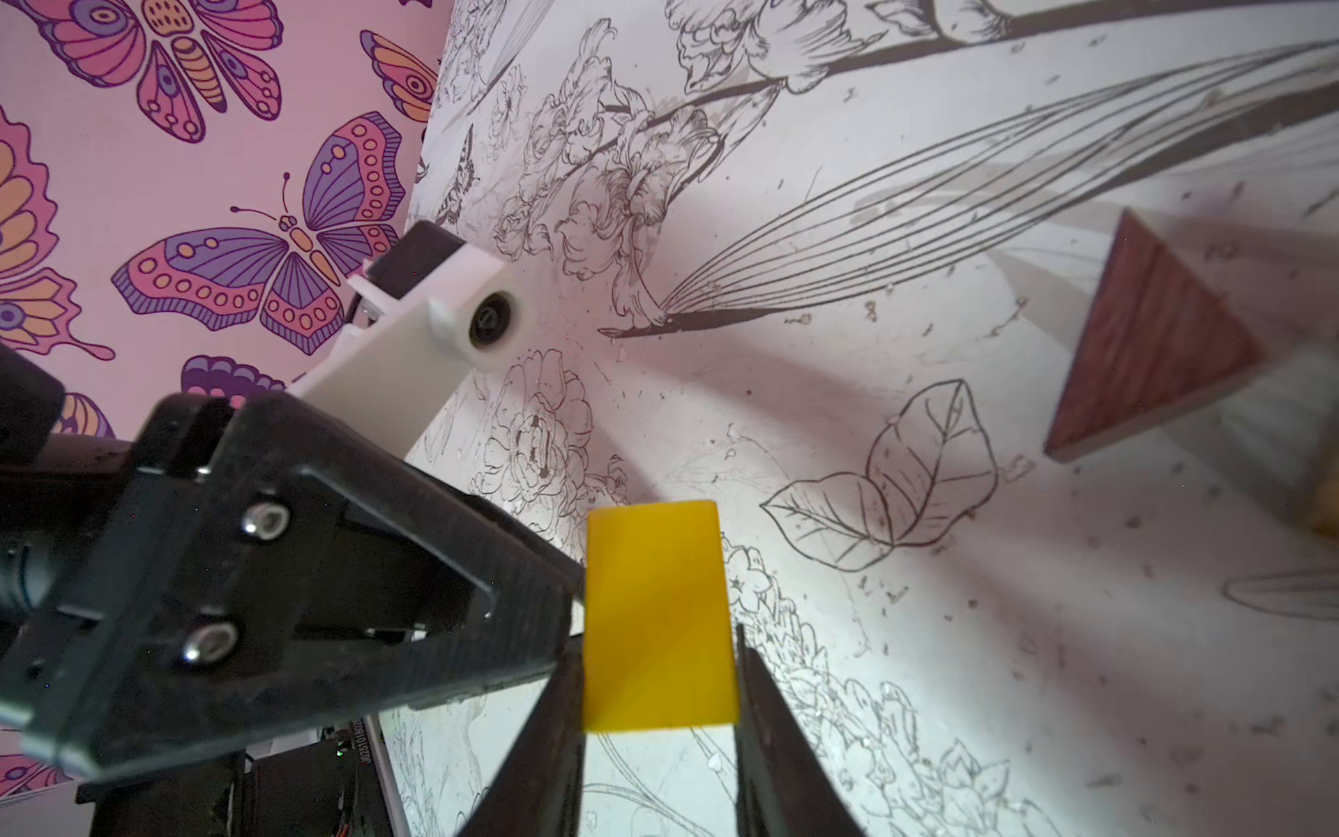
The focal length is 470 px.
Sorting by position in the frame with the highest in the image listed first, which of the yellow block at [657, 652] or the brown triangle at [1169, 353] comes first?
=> the brown triangle
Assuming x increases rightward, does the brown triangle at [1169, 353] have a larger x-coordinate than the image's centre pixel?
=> yes
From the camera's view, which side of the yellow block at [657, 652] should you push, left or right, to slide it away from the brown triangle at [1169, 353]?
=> right
